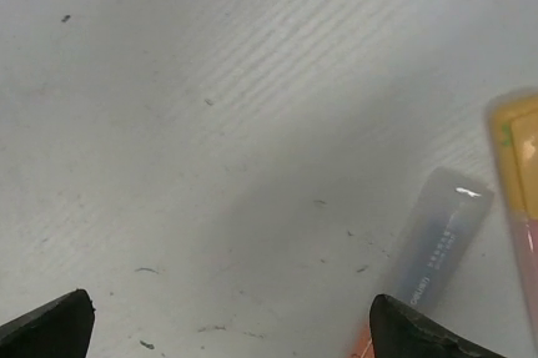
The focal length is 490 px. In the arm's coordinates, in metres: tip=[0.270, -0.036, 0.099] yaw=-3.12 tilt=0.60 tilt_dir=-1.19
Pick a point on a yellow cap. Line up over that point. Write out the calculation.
Yellow cap: pixel (528, 129)
Spot straight below the gripper: (280, 228)
Offset right in the picture ~ 0.094 m
Offset up in the picture ~ 0.050 m
Picture right, in the arm's axes = (cos(yaw), sin(yaw)) = (cos(-3.12), sin(-3.12)) = (-1.000, -0.022)
Picture up, in the arm's axes = (-sin(yaw), cos(yaw)) = (0.022, -1.000)
Move = offset right * picture right + offset up * picture up = 0.094 * (-1.000, -0.022) + 0.050 * (0.022, -1.000) = (-0.093, -0.052) m
New position = tip + move = (0.270, -0.036) + (-0.093, -0.052) = (0.177, -0.088) m
Distance to move = sqrt((-0.093)**2 + (-0.052)**2) = 0.107 m
Lined up to begin with (within 0.02 m)? 0.107 >= 0.02, so no
